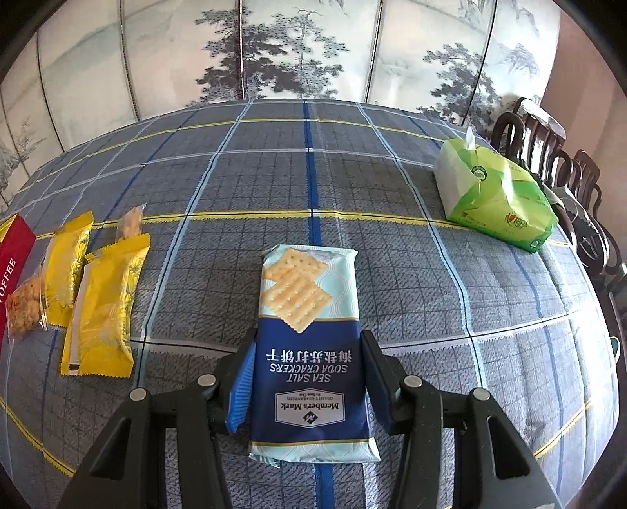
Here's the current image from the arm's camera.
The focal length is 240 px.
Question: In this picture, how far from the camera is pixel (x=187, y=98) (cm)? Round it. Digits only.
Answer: 67

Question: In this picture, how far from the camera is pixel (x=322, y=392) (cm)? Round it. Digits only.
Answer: 9

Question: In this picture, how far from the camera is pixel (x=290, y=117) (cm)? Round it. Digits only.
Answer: 31

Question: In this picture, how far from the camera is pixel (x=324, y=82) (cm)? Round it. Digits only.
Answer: 70

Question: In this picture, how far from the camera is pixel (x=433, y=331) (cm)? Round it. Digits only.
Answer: 13

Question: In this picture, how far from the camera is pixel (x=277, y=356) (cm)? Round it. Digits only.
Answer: 10

